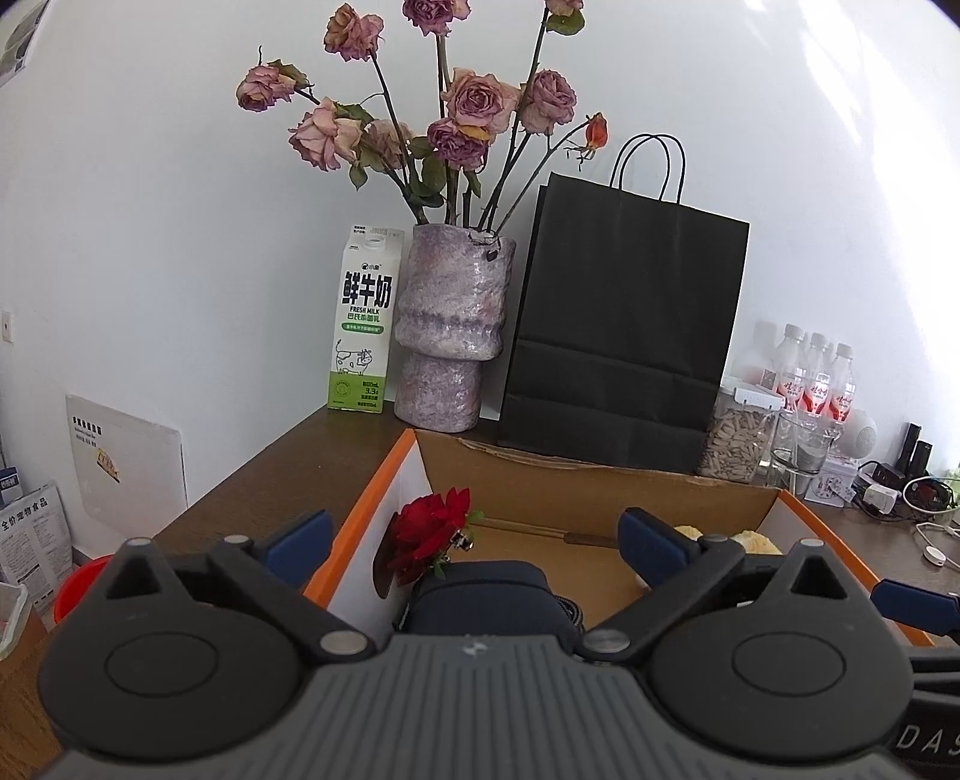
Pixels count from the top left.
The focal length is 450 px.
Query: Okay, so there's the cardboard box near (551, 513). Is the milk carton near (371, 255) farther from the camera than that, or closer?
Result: farther
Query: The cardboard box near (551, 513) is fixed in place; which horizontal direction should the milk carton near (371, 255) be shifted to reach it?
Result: right
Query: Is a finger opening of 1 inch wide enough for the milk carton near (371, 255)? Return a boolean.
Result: False
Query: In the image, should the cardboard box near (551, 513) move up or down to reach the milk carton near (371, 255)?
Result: up
